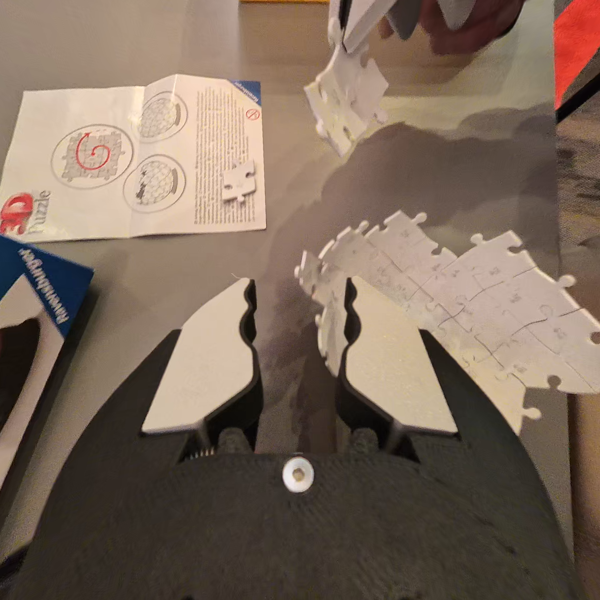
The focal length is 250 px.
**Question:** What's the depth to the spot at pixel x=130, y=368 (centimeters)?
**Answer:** Around 16.8 cm.

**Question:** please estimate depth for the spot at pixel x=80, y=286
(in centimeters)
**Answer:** Around 16.3 cm.

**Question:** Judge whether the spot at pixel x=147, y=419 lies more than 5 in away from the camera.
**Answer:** No.

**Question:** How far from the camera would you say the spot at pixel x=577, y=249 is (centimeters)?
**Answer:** Around 22.0 cm.

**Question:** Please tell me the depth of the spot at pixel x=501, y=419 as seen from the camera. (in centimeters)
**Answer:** Around 6.2 cm.

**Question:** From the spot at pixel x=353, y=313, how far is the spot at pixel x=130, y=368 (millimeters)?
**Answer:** Around 157 mm.

